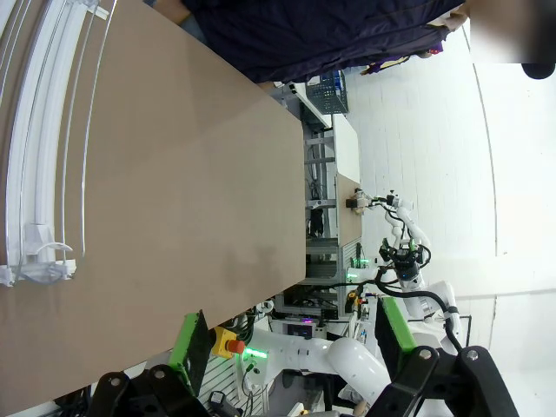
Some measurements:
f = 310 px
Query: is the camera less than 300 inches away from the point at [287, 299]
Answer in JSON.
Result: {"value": true}
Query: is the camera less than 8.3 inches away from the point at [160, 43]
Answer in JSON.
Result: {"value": false}
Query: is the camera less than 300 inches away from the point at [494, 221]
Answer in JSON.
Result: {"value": true}
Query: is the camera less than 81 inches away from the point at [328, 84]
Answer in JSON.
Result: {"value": true}
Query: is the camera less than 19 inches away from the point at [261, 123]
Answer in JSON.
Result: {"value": false}
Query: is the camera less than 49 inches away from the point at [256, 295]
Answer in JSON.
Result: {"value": true}
